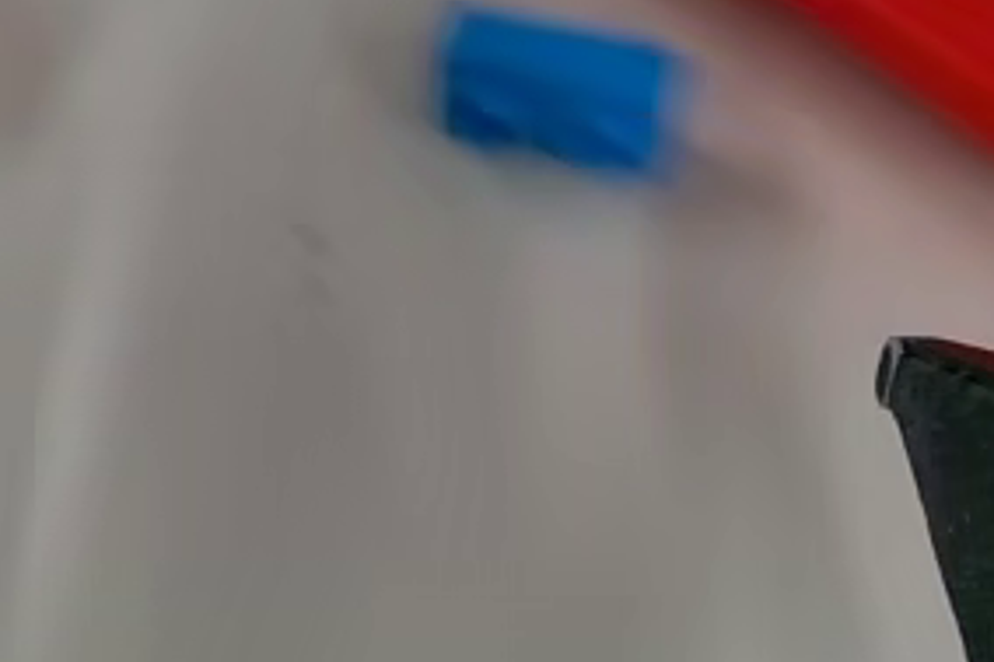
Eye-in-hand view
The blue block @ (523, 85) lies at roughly 18 centimeters from the camera.
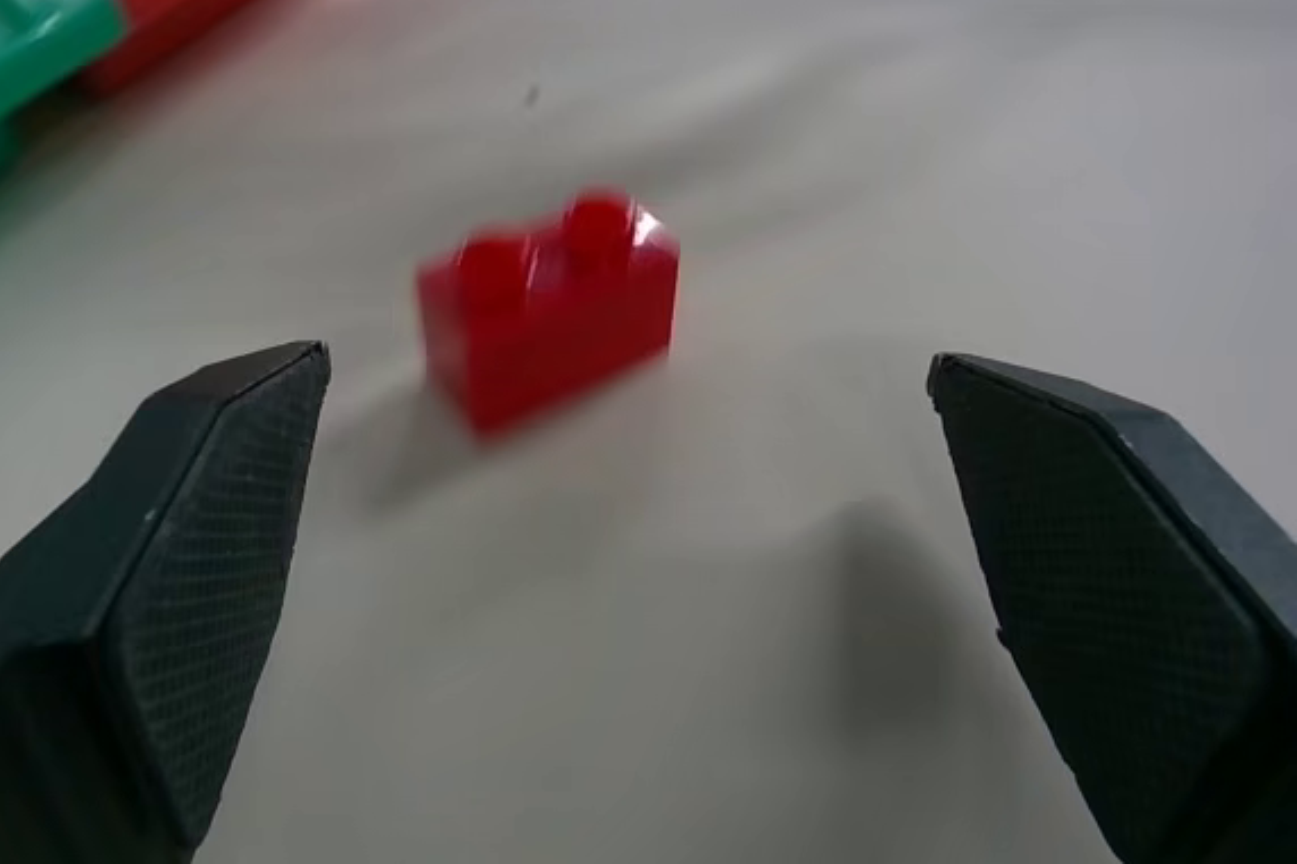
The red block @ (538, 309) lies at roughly 11 centimeters from the camera.
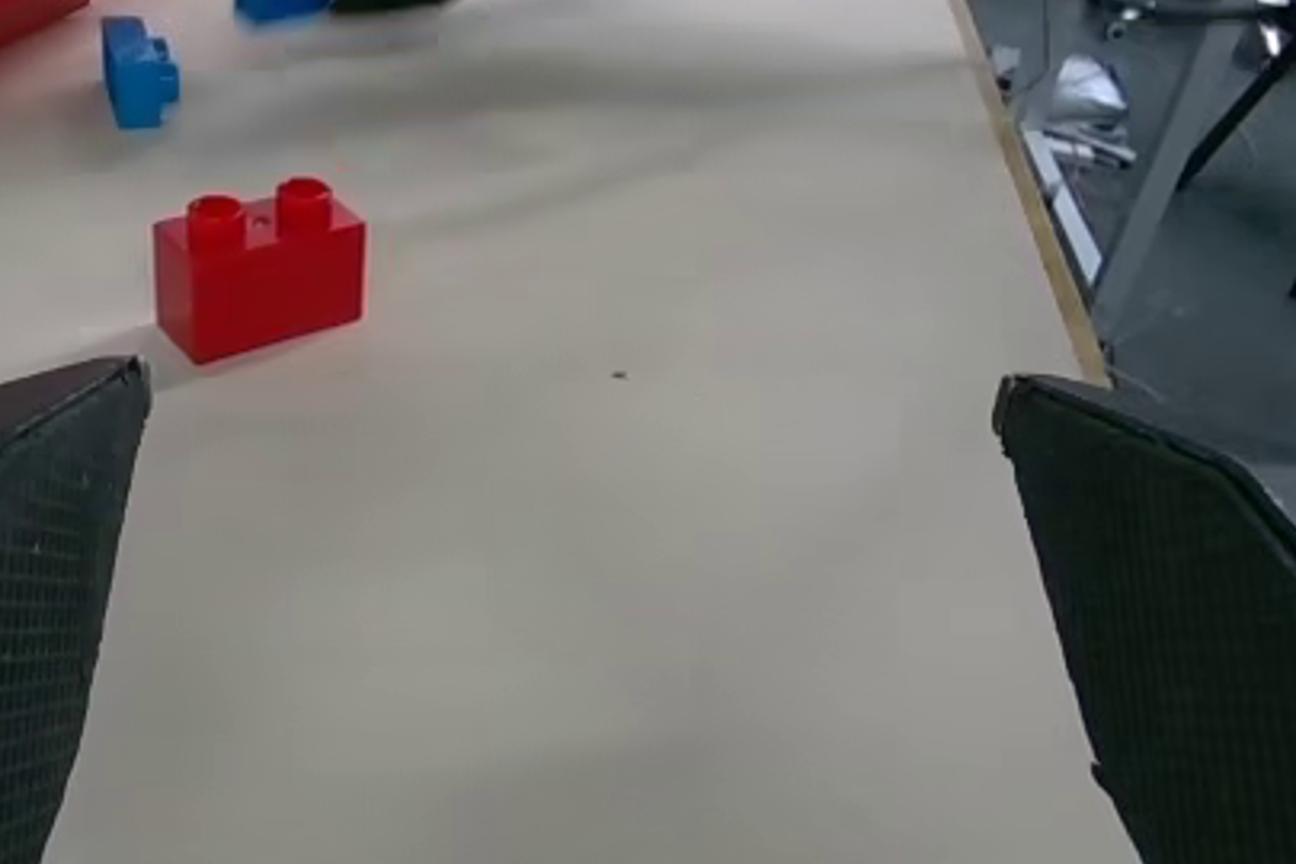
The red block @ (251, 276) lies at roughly 21 centimeters from the camera.
